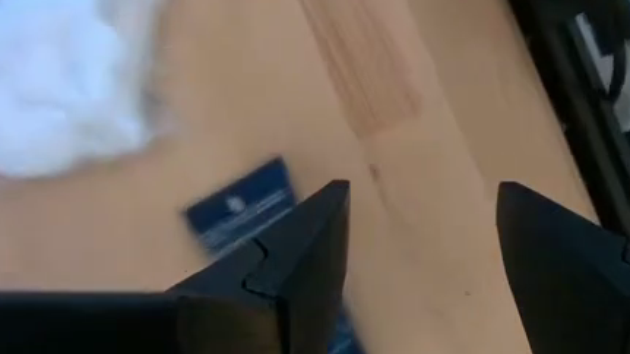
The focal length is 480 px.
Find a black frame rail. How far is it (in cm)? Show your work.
Location: (566, 70)
Edge pixels: (535, 65), (583, 45)
Apparent size = sqrt((583 - 535)**2 + (65 - 45)**2) = 52 px
Physical size ~ 2.4 cm
Distance from the camera = focal length * physical size / apparent size = 480 * 2.4 / 52 = 22.2 cm
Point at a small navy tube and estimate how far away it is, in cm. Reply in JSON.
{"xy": [241, 202], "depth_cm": 19.5}
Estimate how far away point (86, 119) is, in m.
0.17
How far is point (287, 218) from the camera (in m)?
0.08
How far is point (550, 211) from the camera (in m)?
0.09
